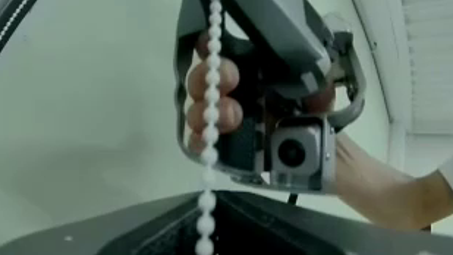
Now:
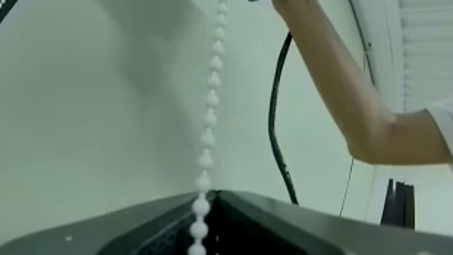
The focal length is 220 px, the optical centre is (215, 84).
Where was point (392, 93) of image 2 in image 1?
[399, 91]
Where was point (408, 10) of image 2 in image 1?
[411, 7]
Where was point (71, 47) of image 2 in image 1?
[81, 62]
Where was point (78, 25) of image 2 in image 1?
[87, 40]
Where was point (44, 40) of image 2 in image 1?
[54, 56]
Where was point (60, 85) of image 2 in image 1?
[72, 101]
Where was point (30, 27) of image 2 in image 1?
[39, 43]
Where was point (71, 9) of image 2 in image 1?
[79, 24]
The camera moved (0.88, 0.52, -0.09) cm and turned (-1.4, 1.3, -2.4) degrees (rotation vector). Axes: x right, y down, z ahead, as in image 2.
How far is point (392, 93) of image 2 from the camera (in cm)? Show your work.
Same point in image 1: (399, 91)
Lens distortion: too large to triangulate
Depth ≈ 200.8 cm
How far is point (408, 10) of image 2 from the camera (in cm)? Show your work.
Same point in image 1: (411, 7)
Lens distortion: too large to triangulate
Depth ≈ 135.3 cm
